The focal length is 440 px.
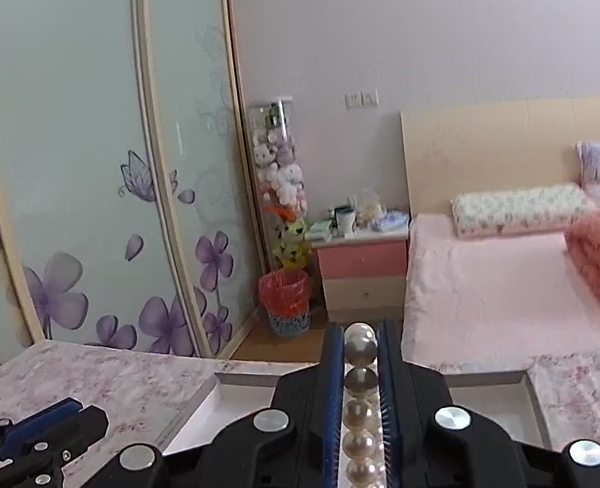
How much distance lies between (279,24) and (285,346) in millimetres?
1701

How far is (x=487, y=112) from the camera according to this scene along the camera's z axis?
197.9 cm

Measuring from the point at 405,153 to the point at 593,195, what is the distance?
970mm

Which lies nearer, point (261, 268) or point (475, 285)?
point (475, 285)

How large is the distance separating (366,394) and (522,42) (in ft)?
7.677

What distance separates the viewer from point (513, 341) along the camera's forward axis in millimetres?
980

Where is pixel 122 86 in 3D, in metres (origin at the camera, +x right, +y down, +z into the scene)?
(-0.674, -0.566, 1.456)

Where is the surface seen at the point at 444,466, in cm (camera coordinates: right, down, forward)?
(2.5, 4.1, 6.8)

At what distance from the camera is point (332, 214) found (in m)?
2.369

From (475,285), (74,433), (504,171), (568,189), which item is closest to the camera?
(74,433)

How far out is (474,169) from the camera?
205.9 centimetres

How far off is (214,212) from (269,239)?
17.57 inches

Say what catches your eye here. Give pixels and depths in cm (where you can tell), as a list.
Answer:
- white pearl bracelet (362, 445)
- tray (525, 392): 34.2 cm

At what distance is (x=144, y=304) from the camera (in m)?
1.548

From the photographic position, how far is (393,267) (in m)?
2.021

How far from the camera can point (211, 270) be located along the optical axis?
198.8 cm

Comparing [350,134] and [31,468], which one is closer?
[31,468]

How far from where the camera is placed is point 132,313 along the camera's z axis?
1.478m
